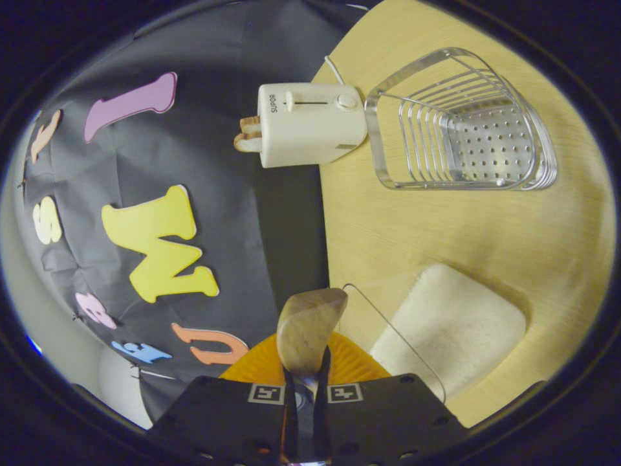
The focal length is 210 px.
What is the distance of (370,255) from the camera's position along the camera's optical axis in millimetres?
413

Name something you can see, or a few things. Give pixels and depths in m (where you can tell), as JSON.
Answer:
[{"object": "toaster", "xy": [304, 124], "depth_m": 0.271}, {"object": "wooden spoon", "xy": [307, 330], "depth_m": 0.090}, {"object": "holder", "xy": [459, 123]}, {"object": "table", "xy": [459, 239], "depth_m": 0.208}, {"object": "white towel", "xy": [449, 327]}]

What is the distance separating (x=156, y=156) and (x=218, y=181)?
7.28 inches

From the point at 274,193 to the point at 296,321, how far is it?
0.471 meters

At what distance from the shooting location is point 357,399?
0.051 meters

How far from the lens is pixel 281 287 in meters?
0.621

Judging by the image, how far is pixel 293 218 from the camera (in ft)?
1.859

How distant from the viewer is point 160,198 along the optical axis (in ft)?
1.386

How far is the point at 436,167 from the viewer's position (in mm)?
215

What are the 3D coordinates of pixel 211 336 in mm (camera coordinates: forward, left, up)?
(608, 349, -411)

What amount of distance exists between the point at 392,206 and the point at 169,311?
719 mm

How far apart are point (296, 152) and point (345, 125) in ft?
0.393

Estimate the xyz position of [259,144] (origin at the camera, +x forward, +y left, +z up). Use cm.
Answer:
(38.4, 9.7, 20.2)

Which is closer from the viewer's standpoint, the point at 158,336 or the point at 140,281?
the point at 140,281

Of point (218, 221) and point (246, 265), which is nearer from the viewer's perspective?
point (218, 221)

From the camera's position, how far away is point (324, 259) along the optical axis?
64.5 cm

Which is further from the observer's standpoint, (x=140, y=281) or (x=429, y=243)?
(x=140, y=281)

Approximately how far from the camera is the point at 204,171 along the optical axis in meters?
0.440
